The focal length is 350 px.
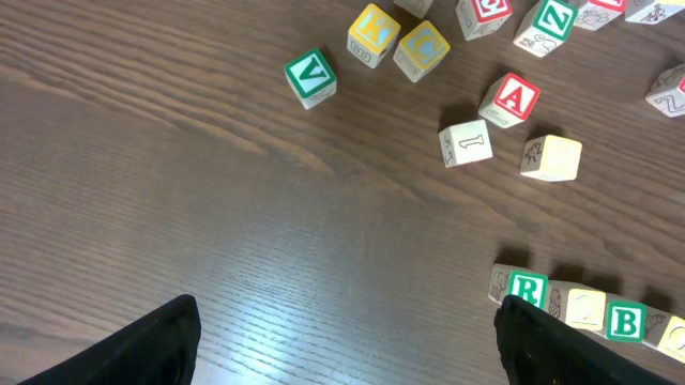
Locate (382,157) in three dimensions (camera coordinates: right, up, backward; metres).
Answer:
(0.032, 0.030, -0.293)

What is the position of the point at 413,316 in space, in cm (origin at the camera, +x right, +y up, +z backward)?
(5.7, -10.3, -29.1)

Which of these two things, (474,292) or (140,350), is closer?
(140,350)

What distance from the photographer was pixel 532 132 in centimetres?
29.8

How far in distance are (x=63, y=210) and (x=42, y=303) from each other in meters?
0.077

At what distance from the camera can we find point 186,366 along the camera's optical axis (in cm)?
9.1

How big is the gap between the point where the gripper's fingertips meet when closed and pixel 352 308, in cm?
20.4

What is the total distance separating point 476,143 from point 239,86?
19.8 centimetres

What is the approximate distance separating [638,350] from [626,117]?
0.665 ft

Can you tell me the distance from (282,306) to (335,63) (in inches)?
8.18

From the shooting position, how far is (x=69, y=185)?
28.3 centimetres

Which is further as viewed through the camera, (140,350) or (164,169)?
(164,169)

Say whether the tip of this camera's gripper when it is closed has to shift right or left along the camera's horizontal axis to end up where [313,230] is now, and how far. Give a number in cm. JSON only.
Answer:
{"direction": "left", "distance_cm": 2.6}

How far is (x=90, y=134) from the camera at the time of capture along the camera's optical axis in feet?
0.933

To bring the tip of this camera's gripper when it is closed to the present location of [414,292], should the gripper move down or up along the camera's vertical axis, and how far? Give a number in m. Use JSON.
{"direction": "down", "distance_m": 0.050}

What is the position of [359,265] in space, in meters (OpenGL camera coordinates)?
(0.012, -0.061, -0.290)

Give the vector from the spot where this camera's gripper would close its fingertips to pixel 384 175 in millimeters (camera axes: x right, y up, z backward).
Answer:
(34, 48, -197)

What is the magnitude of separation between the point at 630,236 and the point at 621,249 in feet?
0.047

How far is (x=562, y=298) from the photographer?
0.277m

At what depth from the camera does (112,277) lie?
0.282m

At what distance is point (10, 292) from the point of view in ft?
0.914

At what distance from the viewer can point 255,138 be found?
28.9 cm

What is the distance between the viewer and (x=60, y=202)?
0.926 ft

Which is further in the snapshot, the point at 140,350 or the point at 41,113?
the point at 41,113

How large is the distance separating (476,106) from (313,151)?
14.5cm
